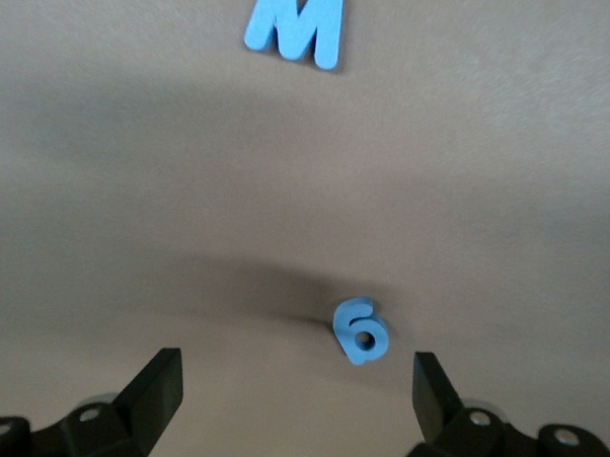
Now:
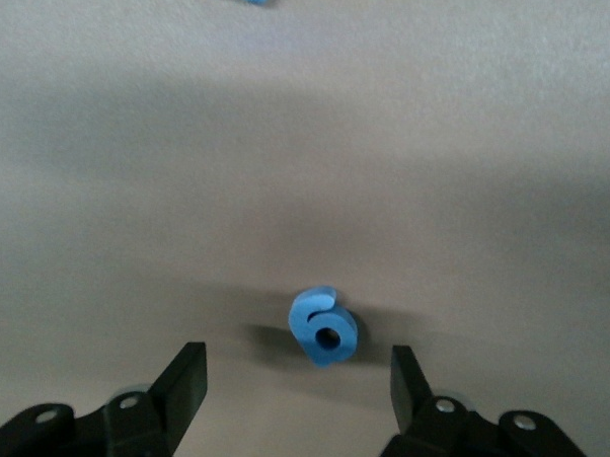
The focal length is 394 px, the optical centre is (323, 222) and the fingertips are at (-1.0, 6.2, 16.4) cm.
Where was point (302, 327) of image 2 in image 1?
[344, 330]
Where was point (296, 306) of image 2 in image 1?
[340, 312]
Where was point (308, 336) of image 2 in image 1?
[348, 337]
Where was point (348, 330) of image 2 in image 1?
[382, 334]
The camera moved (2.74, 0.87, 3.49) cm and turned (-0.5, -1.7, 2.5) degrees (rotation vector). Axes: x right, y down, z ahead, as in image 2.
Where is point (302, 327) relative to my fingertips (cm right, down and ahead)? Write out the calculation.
In image 1: (344, 330)
Lens distortion: small
Corrected for the turn = (344, 330) rotated by (0.5, 1.7, -2.5) degrees = (360, 325)
Shift in x = 360 - 302 = 58 px
Pixels from centre = 360 - 323 = 37 px
Depth = (focal length · move right - pixels from centre · move ahead) / shift = (394 · 2.74 - 37 · 3.49) / 58 = (1079.56 - 129.13) / 58 = 950.43 / 58 = 16.4 cm
Right of the camera = (x - centre x) · depth / focal length = (302 - 323) · 16.4 / 394 = -0.9 cm
Down from the camera = (y - centre y) · depth / focal length = (327 - 222) · 16.4 / 394 = 4.4 cm
From the fingertips = (right, down, depth) - fingertips = (-0.9, 4.4, 16.4) - (-1.0, 6.2, 16.4) = (0.1, -1.8, 0.0) cm
Between the fingers? no
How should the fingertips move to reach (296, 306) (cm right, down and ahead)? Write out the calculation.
In image 1: (340, 312)
Lens distortion: small
Corrected for the turn = (340, 312) rotated by (0.5, 1.7, -2.5) degrees = (356, 307)
Shift in x = 356 - 296 = 60 px
Pixels from centre = 356 - 323 = 33 px
Depth = (focal length · move right - pixels from centre · move ahead) / shift = (394 · 2.74 - 33 · 3.49) / 60 = (1079.56 - 115.17) / 60 = 964.39 / 60 = 16.1 cm
Right of the camera = (x - centre x) · depth / focal length = (296 - 323) · 16.1 / 394 = -1.1 cm
Down from the camera = (y - centre y) · depth / focal length = (306 - 222) · 16.1 / 394 = 3.4 cm
From the fingertips = (right, down, depth) - fingertips = (-1.1, 3.4, 16.1) - (-1.0, 6.2, 16.4) = (-0.1, -2.8, -0.3) cm
Between the fingers? no
